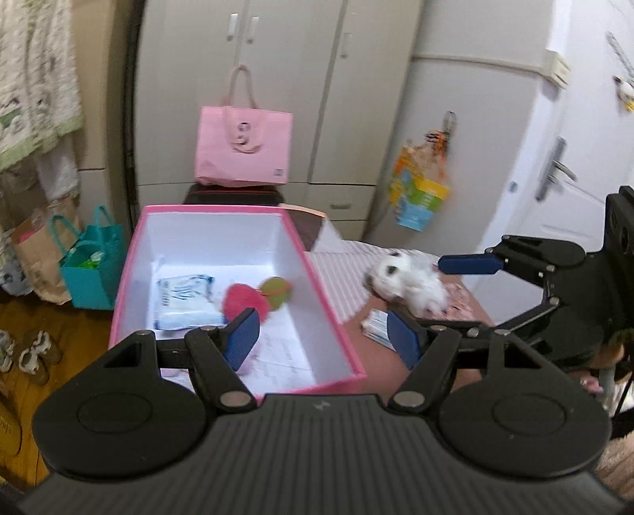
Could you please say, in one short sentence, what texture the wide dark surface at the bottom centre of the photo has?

It has a ridged texture made of fine parallel grooves.

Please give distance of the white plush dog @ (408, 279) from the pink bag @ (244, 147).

about 736 mm

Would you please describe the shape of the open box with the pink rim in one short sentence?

The open box is rectangular, with straight sides.

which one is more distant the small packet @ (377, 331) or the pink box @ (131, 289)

the small packet

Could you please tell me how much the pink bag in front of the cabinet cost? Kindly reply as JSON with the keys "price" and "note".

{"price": null, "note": "I'm sorry, but the price of the bag can't be told from the photo."}

